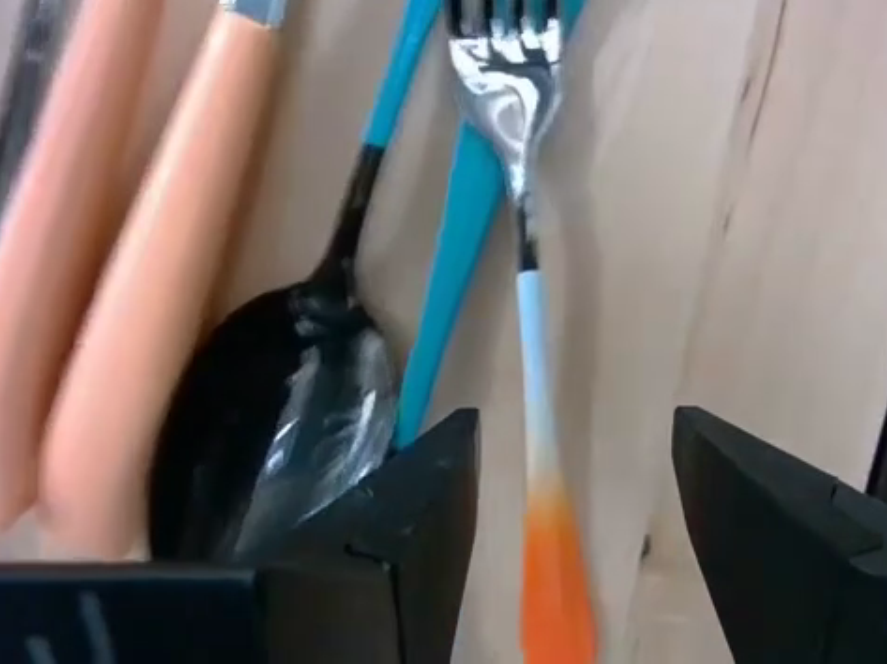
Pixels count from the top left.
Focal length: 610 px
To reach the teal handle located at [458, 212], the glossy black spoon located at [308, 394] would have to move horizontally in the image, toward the right.
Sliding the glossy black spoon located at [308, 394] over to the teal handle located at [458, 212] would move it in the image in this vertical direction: up.
